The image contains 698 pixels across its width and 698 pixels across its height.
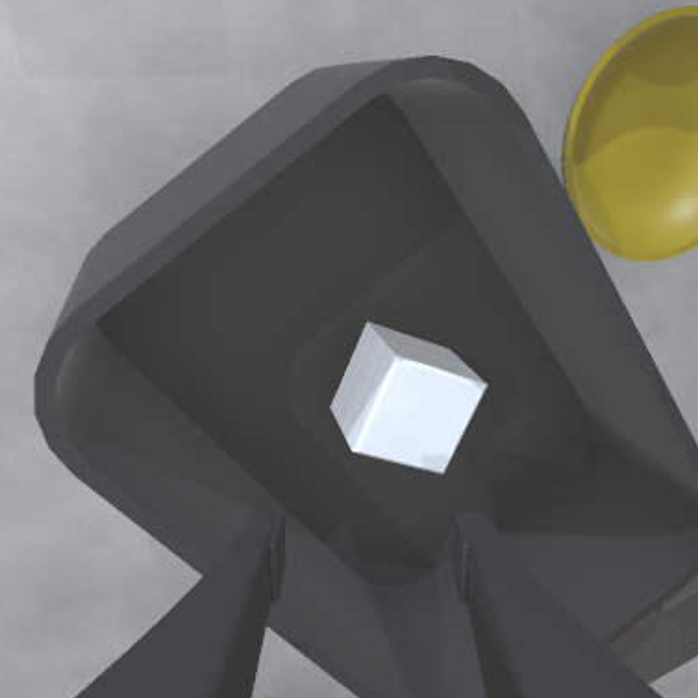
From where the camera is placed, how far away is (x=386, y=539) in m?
0.305

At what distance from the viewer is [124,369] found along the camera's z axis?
235 mm

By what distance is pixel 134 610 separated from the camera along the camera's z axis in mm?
288

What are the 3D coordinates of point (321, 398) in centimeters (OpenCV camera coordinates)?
(-1.1, 2.1, 27.0)

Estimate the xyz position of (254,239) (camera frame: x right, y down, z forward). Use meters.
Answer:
(-0.034, -0.039, 0.240)

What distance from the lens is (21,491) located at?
0.256 meters

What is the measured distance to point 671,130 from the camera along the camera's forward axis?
0.264m

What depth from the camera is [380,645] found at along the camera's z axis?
0.265 meters

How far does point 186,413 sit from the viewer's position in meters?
0.258

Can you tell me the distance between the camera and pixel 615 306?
189 mm
